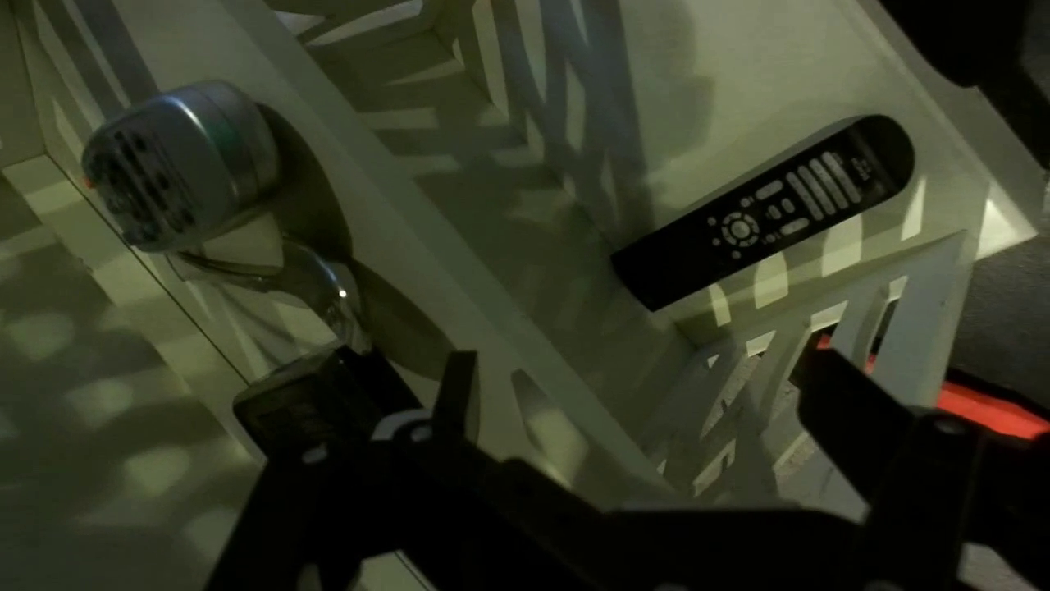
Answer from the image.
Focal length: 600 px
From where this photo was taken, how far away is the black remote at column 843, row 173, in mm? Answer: 364
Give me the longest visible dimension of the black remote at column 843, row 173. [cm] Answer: 23.3
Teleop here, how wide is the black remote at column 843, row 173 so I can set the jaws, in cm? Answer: 5.4
